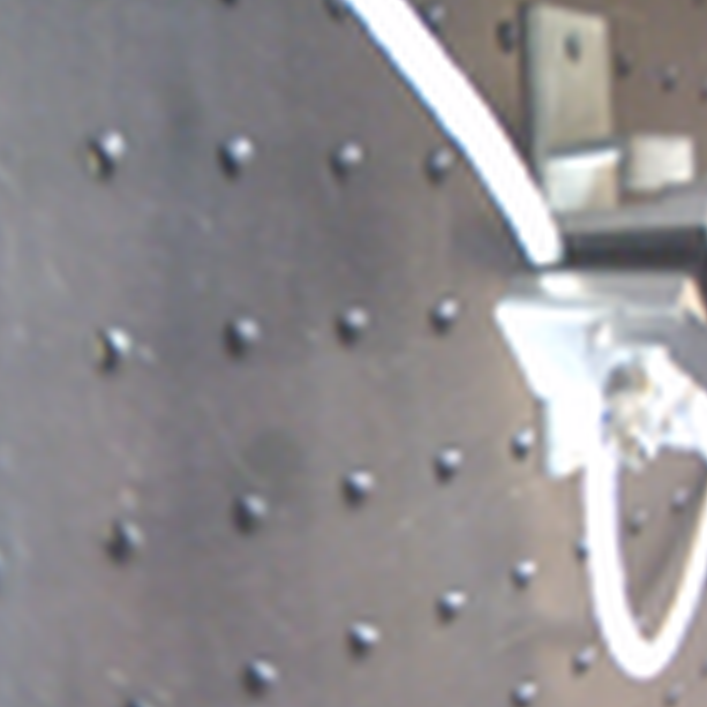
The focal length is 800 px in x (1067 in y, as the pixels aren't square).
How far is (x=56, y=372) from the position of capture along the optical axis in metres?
0.125

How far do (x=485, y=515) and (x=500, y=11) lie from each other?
9.0 cm

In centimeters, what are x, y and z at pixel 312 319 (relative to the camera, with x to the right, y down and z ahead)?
(-0.8, -0.5, 15.4)

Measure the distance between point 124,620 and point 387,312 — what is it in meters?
0.070

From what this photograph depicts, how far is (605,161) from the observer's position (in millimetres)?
177

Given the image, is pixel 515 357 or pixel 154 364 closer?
pixel 154 364

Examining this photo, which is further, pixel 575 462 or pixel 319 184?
pixel 575 462

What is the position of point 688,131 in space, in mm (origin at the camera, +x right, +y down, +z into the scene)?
(106, -52, 235)

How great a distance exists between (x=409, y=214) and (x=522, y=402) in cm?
4.8

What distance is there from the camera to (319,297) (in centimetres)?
15.4

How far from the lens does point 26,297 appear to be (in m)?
0.121

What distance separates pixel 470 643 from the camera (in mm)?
182

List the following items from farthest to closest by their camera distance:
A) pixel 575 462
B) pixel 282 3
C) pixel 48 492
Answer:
pixel 575 462 → pixel 282 3 → pixel 48 492

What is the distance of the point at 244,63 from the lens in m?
0.143

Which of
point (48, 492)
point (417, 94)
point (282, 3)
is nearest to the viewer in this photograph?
point (48, 492)

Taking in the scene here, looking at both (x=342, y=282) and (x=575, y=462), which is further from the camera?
(x=575, y=462)

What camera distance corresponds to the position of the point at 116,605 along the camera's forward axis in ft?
0.432

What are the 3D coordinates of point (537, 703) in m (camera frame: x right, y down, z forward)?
(0.048, 0.069, 0.198)

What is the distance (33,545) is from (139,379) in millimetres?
28

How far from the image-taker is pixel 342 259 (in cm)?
15.7

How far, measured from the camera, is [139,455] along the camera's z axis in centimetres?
13.4

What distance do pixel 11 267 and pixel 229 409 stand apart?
44mm

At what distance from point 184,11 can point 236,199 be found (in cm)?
2.7
